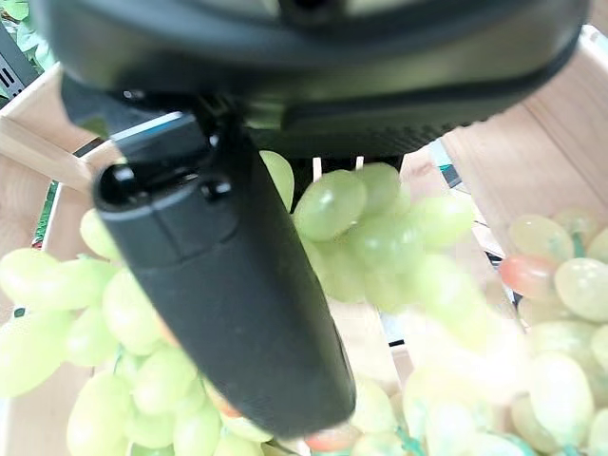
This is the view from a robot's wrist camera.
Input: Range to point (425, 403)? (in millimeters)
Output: 130 mm
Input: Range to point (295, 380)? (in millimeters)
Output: 71 mm
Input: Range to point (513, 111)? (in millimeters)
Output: 189 mm
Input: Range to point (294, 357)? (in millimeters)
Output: 68 mm
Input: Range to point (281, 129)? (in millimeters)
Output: 63 mm
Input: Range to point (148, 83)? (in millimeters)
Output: 46 mm
